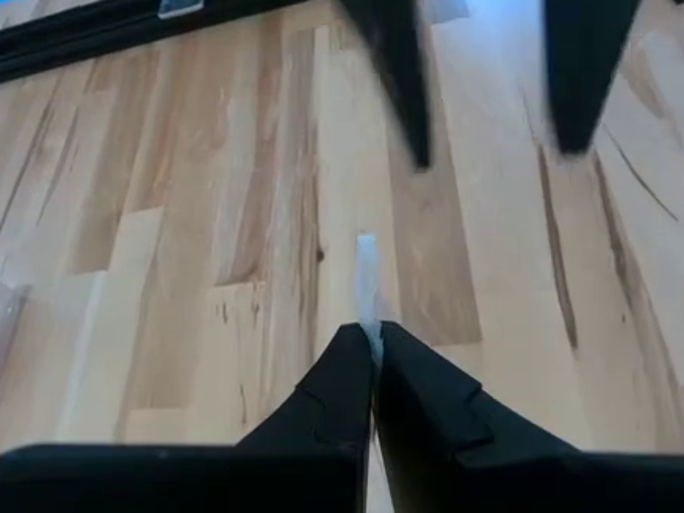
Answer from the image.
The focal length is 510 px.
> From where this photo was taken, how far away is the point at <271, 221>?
364 mm
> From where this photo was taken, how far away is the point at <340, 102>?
408 mm
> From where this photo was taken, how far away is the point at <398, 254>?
328 mm
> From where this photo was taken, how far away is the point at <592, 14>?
128 mm
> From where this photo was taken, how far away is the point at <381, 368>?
86 mm
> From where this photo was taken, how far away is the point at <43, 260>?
399 mm
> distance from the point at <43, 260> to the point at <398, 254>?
290 mm
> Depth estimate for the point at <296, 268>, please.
340 mm
